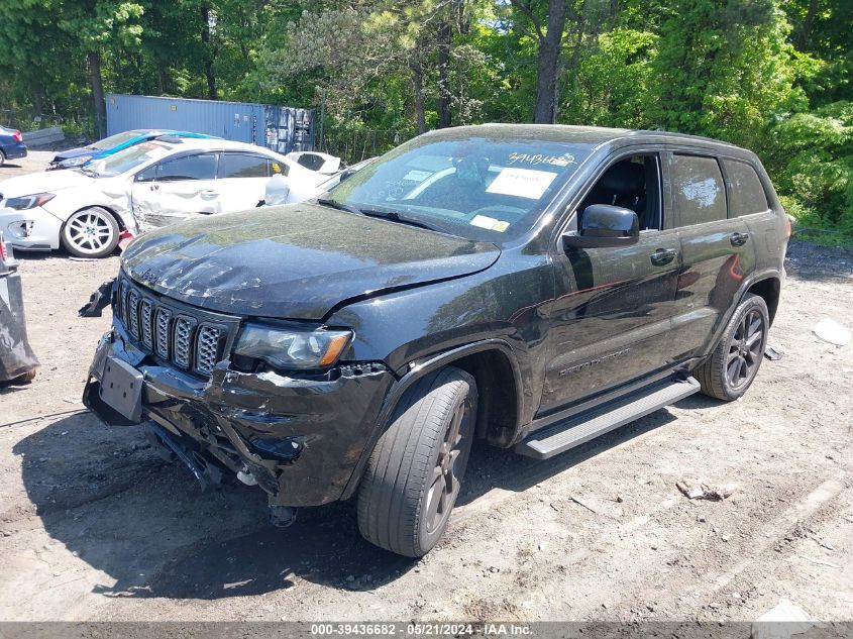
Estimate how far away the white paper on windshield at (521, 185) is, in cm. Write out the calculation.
Endpoints: (485, 190), (556, 174)
True size ≈ 39.6 cm
Apparent size = √((556 - 485)² + (190 - 174)²) = 73 px
Focal length ≈ 740 px
Depth = focal length × true size / apparent size = 740 × 39.6 / 73 = 401.4 cm
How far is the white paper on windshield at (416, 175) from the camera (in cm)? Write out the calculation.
Endpoints: (403, 178), (433, 173)
True size ≈ 18.3 cm
Apparent size = √((433 - 403)² + (178 - 173)²) = 30 px
Depth = focal length × true size / apparent size = 740 × 18.3 / 30 = 451.4 cm
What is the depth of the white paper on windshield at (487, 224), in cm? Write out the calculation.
Endpoints: (471, 219), (507, 228)
True size ≈ 18.8 cm
Apparent size = √((507 - 471)² + (228 - 219)²) = 37 px
Depth = focal length × true size / apparent size = 740 × 18.8 / 37 = 376.0 cm
